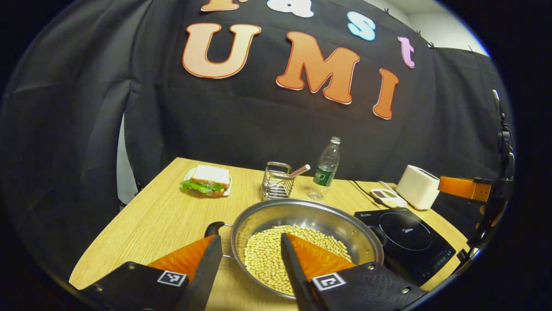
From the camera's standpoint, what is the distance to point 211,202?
1.302 feet

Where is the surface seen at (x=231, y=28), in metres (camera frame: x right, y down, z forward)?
(-0.166, -0.615, 0.535)

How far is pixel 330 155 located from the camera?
0.517 meters

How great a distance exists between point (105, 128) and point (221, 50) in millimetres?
595

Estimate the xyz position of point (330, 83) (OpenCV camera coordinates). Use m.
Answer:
(0.246, -0.347, 0.677)

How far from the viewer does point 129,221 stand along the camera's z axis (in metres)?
0.226

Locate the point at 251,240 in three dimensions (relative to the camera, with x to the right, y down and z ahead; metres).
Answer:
(-0.042, 0.183, 0.294)

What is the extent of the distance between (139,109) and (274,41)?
665 millimetres

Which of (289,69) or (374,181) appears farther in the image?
(374,181)

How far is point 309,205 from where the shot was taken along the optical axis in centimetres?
37.4

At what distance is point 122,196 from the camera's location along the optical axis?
2.166ft

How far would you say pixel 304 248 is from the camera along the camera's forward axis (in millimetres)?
120

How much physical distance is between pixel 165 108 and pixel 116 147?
296 mm

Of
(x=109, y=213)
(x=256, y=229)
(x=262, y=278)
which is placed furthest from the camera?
(x=109, y=213)

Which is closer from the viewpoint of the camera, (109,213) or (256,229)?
(256,229)

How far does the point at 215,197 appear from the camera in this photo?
42.4 cm

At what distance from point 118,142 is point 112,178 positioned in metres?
0.191

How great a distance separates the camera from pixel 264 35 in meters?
0.569

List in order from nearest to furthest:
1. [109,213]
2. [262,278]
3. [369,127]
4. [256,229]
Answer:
[262,278] → [256,229] → [109,213] → [369,127]

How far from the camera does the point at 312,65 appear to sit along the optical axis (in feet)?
2.094

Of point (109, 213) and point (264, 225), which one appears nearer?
point (264, 225)

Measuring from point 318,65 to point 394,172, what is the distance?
82.8 cm

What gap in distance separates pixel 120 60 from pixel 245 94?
0.576m
